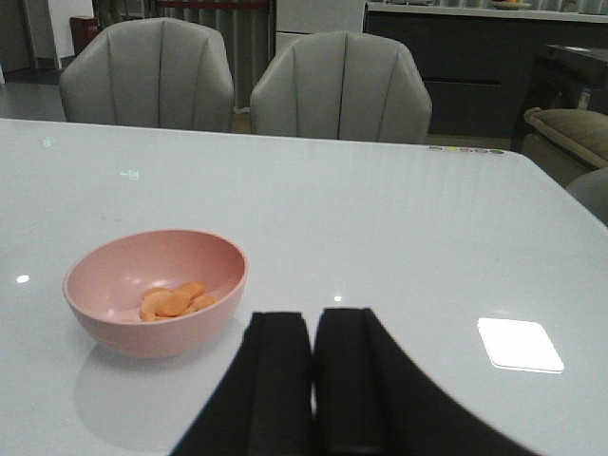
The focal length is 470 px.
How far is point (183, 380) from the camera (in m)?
0.338
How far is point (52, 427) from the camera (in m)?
0.300
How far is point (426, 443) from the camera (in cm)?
6.7
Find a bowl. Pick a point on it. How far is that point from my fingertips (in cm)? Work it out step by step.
Where the fingertips would meet: pixel (313, 345), depth ≈ 11.7 cm
Bowl: pixel (106, 284), depth ≈ 37.0 cm
Ahead = object depth - fingertip depth = 37.0 - 11.7 = 25.3 cm
Right of the fingertips ≈ -15.6 cm
Down from the fingertips ≈ 2.1 cm
Distance = sqrt(ahead^2 + right^2 + down^2) = sqrt(25.3^2 + (-15.6)^2 + 2.1^2) = 29.8 cm
